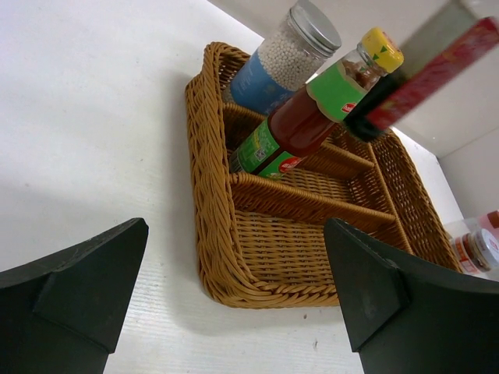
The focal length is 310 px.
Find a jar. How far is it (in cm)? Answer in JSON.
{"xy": [306, 39], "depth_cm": 26.5}
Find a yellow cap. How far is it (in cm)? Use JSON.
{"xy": [383, 51], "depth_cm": 20.6}
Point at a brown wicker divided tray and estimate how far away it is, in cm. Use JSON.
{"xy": [260, 241], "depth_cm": 31.0}
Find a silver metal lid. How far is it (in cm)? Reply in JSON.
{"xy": [310, 22], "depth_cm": 26.1}
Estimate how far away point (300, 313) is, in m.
0.307
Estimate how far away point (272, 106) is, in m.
0.323
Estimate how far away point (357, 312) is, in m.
0.107
